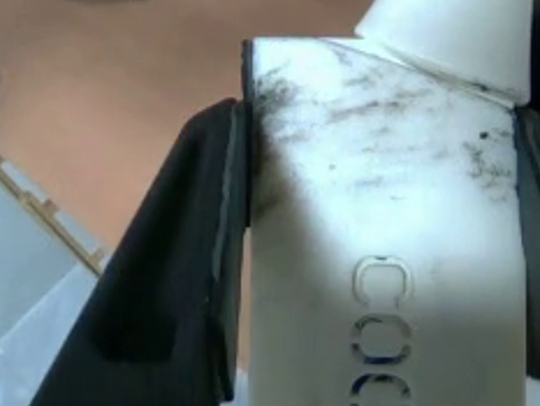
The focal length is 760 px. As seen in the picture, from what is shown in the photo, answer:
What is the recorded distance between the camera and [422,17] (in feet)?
0.421

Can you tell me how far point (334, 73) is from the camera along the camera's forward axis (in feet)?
0.420

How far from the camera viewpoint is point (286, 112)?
12.8cm

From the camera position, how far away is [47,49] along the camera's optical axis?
66.1 centimetres

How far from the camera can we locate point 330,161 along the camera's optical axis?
0.410 ft

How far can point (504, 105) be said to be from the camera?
0.413 ft

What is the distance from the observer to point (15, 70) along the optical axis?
648 mm

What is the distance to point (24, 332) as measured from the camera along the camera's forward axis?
55.80 inches

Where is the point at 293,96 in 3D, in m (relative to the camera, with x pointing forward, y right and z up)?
(0.128, 0.004, 0.018)

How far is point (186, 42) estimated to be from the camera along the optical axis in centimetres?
62.4
